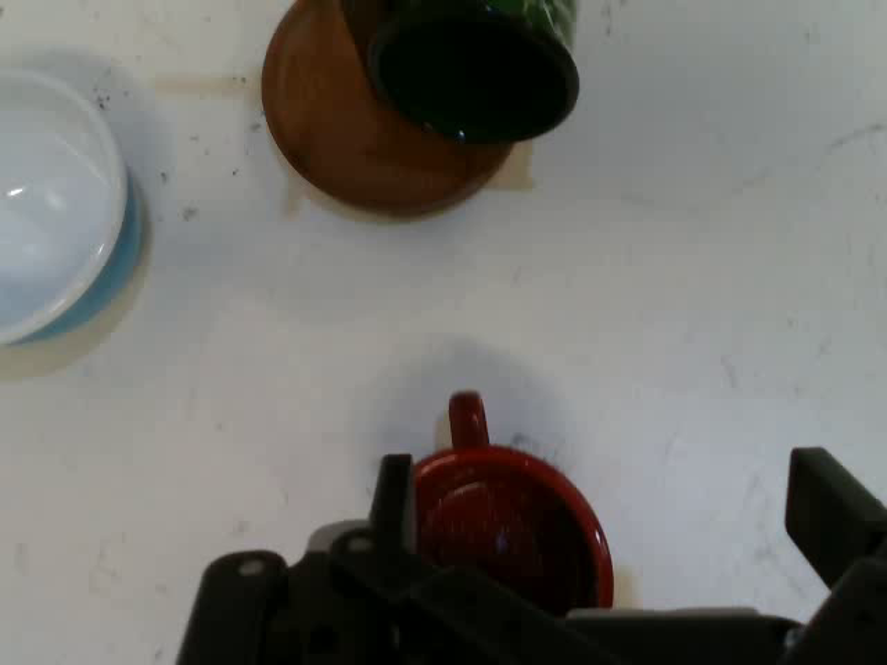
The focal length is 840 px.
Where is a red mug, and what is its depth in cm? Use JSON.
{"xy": [506, 525], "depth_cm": 38.8}
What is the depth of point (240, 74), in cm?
48.8
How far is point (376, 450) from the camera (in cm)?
42.6
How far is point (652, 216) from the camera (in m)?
0.438
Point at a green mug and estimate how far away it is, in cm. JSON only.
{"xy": [471, 61], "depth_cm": 38.4}
